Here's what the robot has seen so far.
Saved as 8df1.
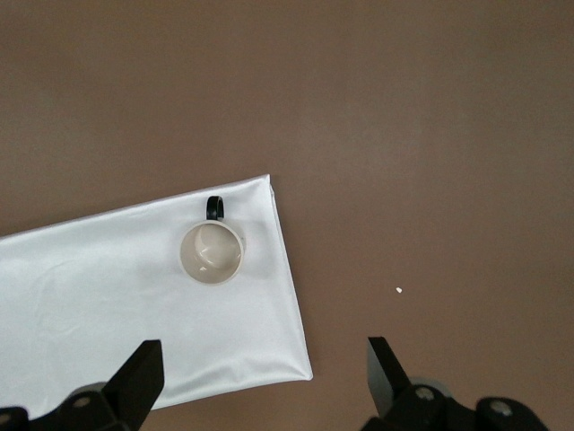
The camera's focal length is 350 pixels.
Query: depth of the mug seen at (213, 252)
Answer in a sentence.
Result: The mug seen at (213, 252) sits about 57.5 centimeters away.
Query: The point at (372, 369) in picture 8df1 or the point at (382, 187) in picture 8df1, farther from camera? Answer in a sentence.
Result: The point at (382, 187) in picture 8df1 is further away.
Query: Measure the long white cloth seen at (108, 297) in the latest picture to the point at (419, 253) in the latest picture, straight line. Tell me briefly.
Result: Around 52.6 centimeters.
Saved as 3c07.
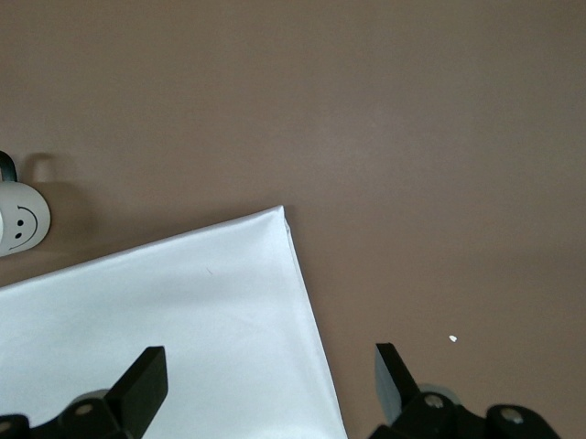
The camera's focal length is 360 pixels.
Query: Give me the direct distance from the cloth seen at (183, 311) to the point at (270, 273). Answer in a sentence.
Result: The distance is about 12.3 centimeters.
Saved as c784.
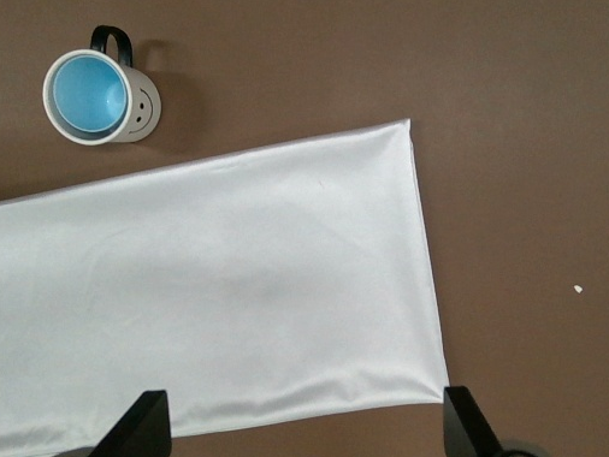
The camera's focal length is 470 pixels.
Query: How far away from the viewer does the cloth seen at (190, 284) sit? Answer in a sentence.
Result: The depth is 59.4 centimeters.
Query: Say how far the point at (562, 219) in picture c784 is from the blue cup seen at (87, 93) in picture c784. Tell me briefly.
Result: Just about 55.3 centimeters.
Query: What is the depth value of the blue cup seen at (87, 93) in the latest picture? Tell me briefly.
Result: Roughly 50.9 centimeters from the viewpoint.
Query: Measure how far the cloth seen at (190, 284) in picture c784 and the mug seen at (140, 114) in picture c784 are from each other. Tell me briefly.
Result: Close to 21.2 centimeters.
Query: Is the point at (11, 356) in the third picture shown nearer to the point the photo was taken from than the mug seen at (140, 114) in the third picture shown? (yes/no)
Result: No.
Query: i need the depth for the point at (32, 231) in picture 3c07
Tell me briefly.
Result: Looks like 41.3 centimeters.
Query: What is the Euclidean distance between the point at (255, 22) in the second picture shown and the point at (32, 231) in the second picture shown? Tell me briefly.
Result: Looks like 36.6 centimeters.
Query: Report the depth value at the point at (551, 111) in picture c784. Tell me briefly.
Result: Roughly 51.3 centimeters from the viewpoint.
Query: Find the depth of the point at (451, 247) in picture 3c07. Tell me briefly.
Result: Estimated at 46.3 centimeters.
